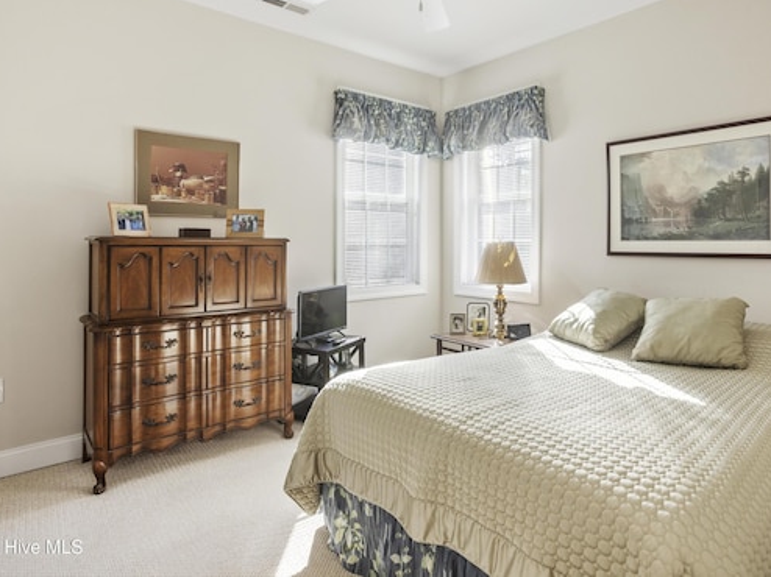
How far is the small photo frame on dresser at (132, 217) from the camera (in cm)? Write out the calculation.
Edges: (109, 218), (149, 218)
Physical span ≈ 22.0 cm
Apparent span = 149 - 109 = 40 px
Focal length ≈ 510 px
Depth = focal length × physical span / apparent span = 510 × 22.0 / 40 = 280.5 cm
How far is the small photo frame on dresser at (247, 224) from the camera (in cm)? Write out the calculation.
Edges: (225, 223), (264, 223)
Physical span ≈ 24.9 cm
Apparent span = 264 - 225 = 39 px
Depth = focal length × physical span / apparent span = 510 × 24.9 / 39 = 325.6 cm
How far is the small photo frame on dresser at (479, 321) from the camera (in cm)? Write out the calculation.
Edges: (478, 301), (478, 336)
Physical span ≈ 27.2 cm
Apparent span = 336 - 301 = 35 px
Depth = focal length × physical span / apparent span = 510 × 27.2 / 35 = 396.3 cm
